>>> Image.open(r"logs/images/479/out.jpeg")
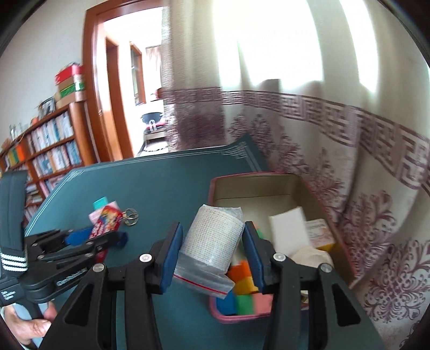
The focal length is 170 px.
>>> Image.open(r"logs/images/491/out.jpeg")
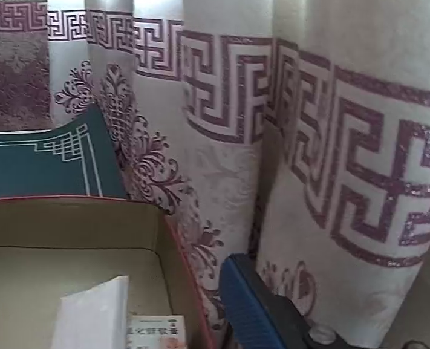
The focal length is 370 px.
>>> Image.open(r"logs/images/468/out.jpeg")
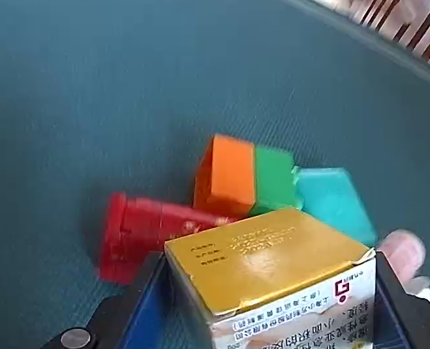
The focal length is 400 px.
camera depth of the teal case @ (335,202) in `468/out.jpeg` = 197 mm
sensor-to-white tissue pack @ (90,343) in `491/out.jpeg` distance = 191 mm
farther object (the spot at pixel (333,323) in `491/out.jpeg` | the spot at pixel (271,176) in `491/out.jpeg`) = the spot at pixel (271,176) in `491/out.jpeg`
